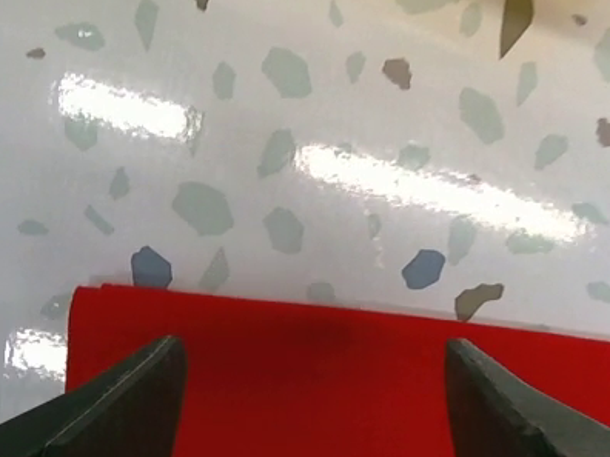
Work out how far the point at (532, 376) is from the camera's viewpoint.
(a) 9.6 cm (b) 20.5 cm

b

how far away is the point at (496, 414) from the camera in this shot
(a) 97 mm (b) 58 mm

a

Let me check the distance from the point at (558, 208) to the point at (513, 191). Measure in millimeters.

18 mm

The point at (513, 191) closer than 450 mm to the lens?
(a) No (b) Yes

b

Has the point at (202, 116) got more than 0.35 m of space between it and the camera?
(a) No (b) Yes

a

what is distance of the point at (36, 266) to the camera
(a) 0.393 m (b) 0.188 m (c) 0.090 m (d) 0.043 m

b

